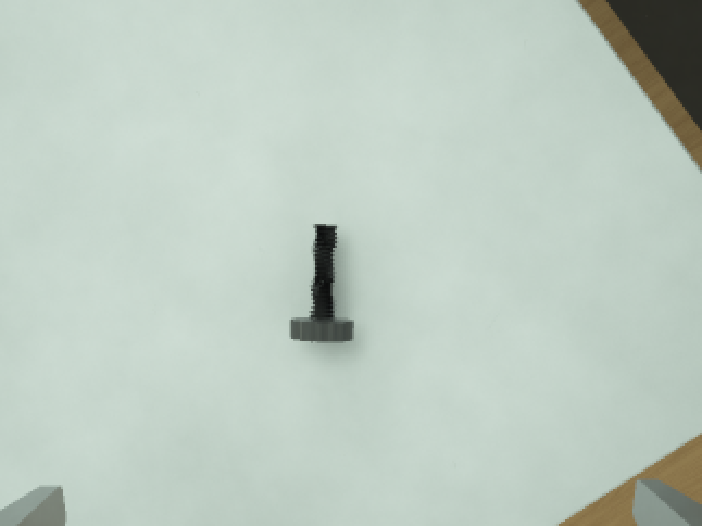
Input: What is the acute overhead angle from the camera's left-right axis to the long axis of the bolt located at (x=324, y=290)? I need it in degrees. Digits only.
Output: 88
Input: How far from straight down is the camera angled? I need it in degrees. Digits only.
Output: 4
